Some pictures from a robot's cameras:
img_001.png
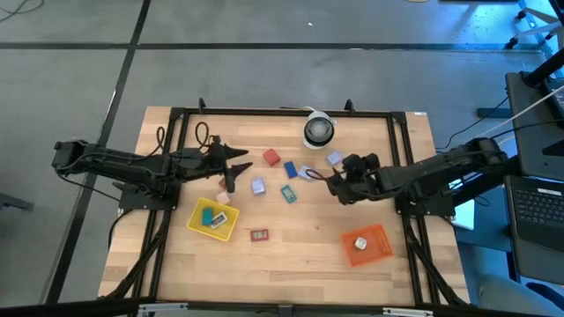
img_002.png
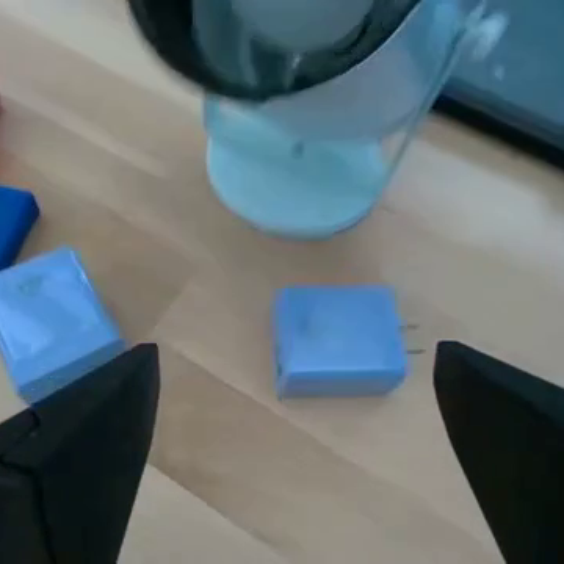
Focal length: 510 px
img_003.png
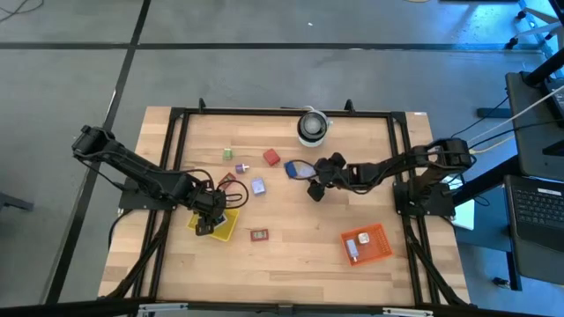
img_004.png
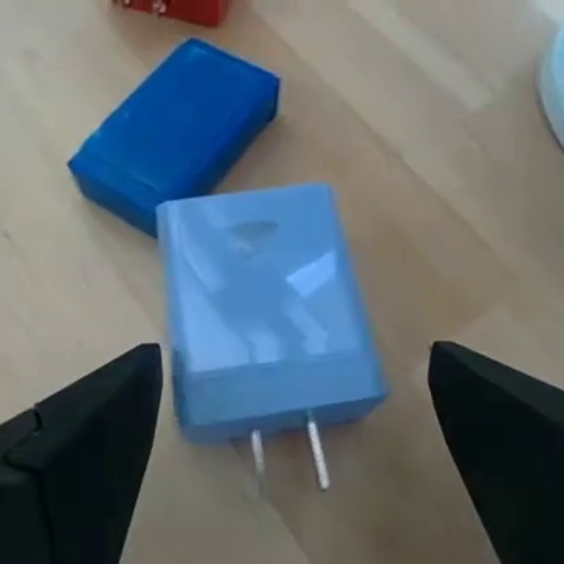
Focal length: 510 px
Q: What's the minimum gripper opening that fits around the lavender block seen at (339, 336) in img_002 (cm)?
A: 5.7 cm
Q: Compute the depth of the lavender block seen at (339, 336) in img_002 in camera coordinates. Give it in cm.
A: 22.2 cm
